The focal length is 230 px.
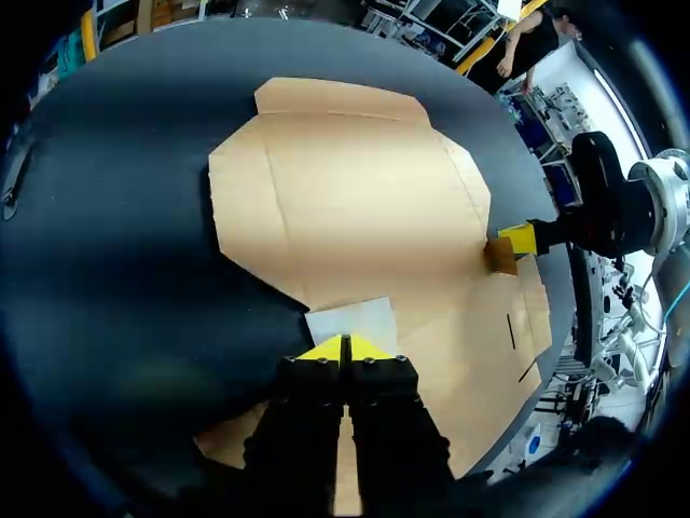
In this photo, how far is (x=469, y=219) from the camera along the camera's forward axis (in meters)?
0.192

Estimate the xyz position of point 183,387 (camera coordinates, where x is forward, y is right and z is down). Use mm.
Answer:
(79, -84, 69)

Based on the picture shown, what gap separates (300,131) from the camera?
142mm

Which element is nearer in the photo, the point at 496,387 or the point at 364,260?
the point at 364,260

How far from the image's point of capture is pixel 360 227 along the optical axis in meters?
0.141

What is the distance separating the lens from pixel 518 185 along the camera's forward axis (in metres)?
0.294

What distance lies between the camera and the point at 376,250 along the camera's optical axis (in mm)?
141

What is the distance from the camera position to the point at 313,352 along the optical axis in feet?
0.290

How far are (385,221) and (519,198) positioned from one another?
288 mm

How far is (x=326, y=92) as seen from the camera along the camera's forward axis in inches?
6.45

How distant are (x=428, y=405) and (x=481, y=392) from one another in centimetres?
7.0

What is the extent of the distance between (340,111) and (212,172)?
11.4 cm

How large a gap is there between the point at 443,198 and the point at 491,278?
3.57 inches

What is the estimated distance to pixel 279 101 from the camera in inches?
5.59

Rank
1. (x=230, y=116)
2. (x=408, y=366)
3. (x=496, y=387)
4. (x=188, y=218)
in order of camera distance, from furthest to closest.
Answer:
(x=496, y=387), (x=230, y=116), (x=188, y=218), (x=408, y=366)

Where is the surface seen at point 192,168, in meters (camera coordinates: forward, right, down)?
(0.109, -0.094, -0.052)

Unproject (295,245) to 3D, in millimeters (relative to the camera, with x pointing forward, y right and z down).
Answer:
(121, -28, -4)

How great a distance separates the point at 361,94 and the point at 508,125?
0.503m

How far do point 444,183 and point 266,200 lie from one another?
0.156 metres

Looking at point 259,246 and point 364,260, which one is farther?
point 364,260

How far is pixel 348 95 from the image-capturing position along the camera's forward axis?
174mm

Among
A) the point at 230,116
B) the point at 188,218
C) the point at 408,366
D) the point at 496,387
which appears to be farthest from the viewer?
the point at 496,387

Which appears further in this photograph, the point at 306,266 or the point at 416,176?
the point at 416,176
